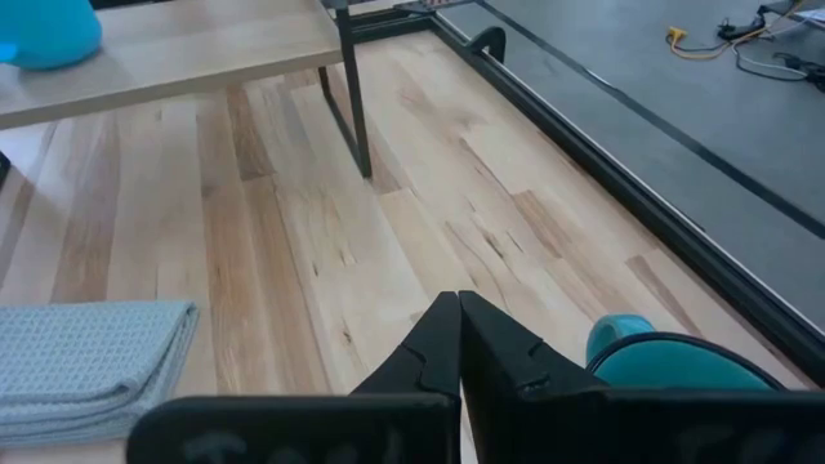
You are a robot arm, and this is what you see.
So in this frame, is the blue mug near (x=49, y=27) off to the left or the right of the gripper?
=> left
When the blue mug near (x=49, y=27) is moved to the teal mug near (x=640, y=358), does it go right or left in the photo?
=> right
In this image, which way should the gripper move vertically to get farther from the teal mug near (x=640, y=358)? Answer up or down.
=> up
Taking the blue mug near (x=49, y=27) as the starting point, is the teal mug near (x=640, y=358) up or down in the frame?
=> down
